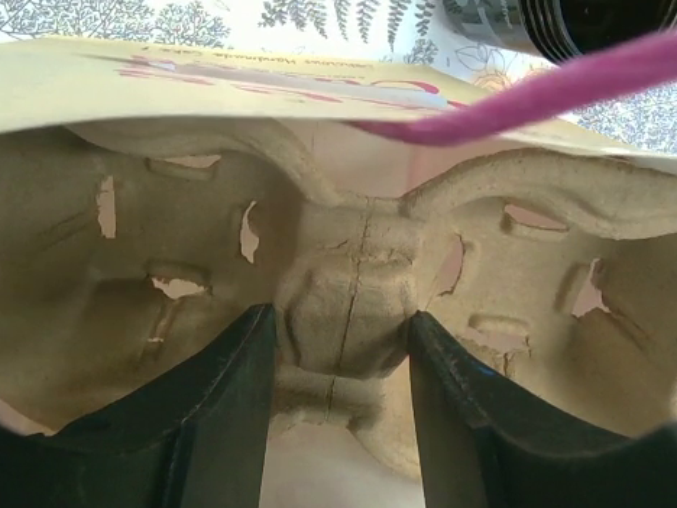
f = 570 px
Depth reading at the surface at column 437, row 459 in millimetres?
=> ~95 mm
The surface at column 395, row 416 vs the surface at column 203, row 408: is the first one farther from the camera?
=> yes
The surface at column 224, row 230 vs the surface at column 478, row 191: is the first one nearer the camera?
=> no
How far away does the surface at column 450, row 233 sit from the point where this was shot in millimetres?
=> ~154 mm
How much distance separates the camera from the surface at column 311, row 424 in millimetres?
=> ~160 mm
